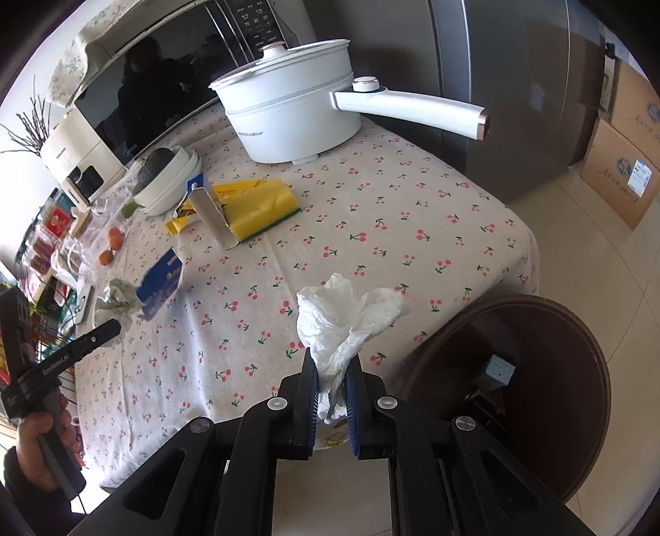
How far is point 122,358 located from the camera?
0.933ft

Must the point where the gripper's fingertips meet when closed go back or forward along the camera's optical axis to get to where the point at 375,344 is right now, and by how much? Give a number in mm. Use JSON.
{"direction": "forward", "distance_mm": 72}

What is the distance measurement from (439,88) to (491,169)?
0.676 ft

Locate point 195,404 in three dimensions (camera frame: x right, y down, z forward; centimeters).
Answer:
(-14.5, 12.1, 22.2)

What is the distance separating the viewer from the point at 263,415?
71 mm

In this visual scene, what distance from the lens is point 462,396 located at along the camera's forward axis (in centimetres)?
40.3

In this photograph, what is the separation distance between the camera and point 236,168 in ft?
1.384

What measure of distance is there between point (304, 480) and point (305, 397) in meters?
0.499

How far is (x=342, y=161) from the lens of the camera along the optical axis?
1.138 ft

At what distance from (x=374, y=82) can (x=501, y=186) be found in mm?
430

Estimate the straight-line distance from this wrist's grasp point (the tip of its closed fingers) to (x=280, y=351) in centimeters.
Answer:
10.3

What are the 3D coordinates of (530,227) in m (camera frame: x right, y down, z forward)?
(0.548, -0.171, 0.526)

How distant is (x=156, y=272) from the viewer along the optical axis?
9.13 inches

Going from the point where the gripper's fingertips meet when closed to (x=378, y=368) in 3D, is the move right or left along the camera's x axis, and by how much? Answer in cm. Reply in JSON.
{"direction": "right", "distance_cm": 3.7}

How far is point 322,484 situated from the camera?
1.349ft

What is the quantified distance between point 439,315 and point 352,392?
143 mm

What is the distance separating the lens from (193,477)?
42 millimetres

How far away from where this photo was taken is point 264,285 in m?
0.262

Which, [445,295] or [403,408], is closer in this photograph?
[403,408]

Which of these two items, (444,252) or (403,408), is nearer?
(403,408)

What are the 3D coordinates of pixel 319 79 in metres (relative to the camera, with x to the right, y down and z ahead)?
(-0.016, -0.285, 0.256)

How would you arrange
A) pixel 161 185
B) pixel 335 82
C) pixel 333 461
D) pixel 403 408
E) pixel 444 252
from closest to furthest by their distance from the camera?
pixel 403 408, pixel 444 252, pixel 335 82, pixel 161 185, pixel 333 461

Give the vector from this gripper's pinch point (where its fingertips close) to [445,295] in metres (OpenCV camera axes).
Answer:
(0.098, -0.032, 0.077)

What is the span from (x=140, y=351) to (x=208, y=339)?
149mm

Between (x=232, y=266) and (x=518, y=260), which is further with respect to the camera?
(x=232, y=266)

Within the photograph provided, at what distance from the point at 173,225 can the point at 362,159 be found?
286 millimetres

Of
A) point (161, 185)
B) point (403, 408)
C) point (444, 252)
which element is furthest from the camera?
point (161, 185)
